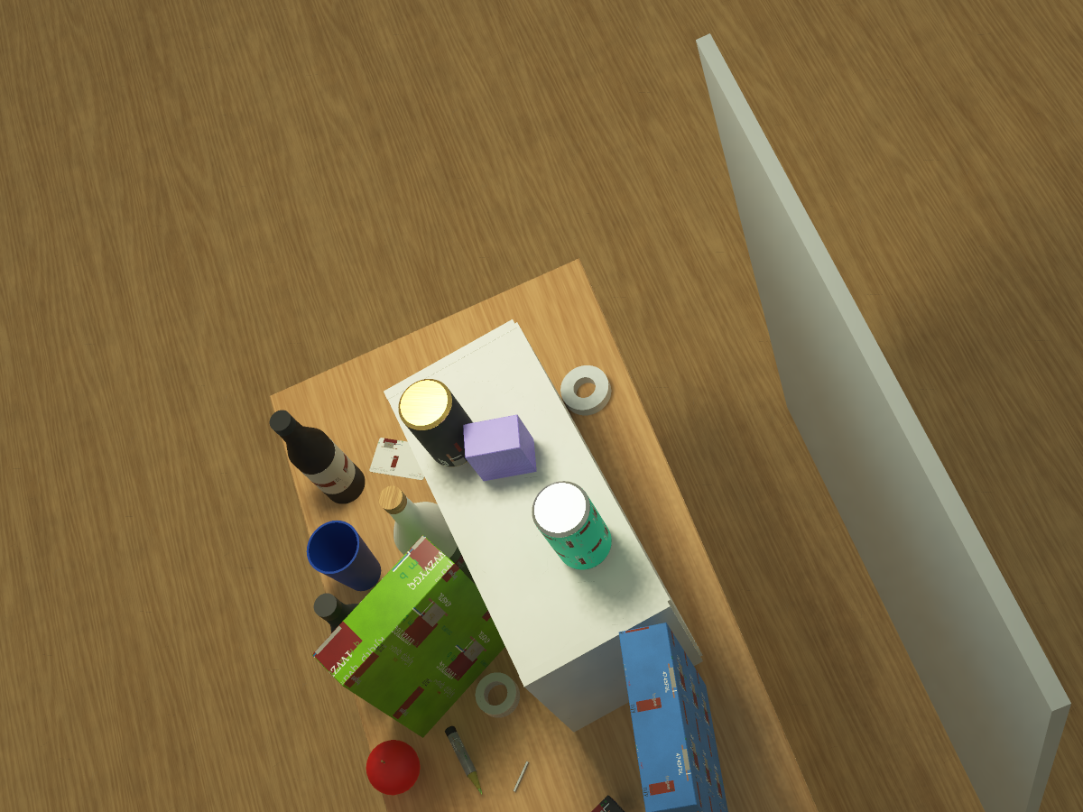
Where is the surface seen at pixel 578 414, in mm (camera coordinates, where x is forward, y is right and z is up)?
(2038, 53, -12)

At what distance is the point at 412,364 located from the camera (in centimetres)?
214.2

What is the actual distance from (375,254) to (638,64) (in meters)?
0.736

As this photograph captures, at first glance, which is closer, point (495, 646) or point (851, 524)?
point (495, 646)

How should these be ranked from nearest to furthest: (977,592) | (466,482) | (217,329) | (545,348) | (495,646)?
(977,592) → (466,482) → (495,646) → (545,348) → (217,329)

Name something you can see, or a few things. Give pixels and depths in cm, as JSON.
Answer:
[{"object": "card", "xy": [395, 459], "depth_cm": 208.2}]

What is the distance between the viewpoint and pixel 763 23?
10.617ft

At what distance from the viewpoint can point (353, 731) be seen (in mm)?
2788

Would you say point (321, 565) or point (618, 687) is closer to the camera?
point (618, 687)

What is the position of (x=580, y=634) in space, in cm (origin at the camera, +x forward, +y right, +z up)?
(164.7, 4.5, -26.1)

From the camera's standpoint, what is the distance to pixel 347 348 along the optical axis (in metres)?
3.158

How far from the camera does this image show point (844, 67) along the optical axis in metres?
3.134

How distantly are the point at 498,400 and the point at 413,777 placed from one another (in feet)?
1.623

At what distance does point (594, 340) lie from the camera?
2081 mm

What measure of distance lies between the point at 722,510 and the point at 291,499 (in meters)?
0.911

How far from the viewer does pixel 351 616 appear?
1.682m

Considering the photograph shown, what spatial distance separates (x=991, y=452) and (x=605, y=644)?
1318 millimetres

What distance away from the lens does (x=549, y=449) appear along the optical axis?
1754 mm
